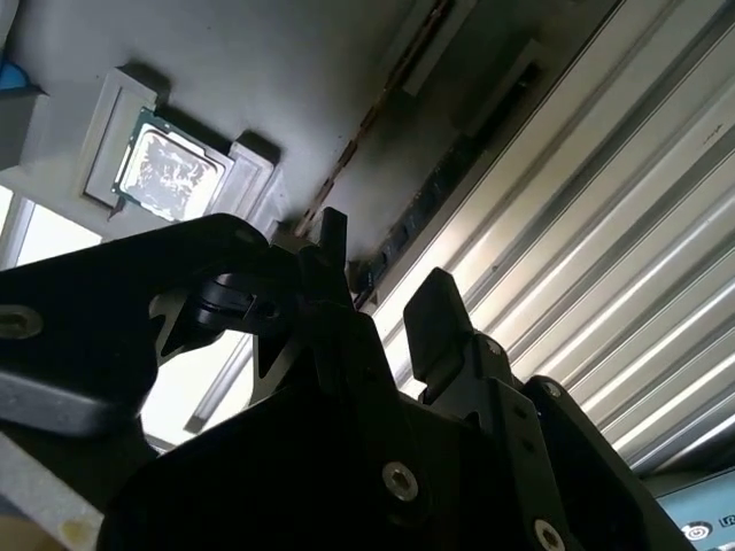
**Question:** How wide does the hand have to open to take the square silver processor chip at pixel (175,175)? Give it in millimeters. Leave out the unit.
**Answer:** 35

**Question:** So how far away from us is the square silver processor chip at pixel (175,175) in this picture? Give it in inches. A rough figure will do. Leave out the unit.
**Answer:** 7

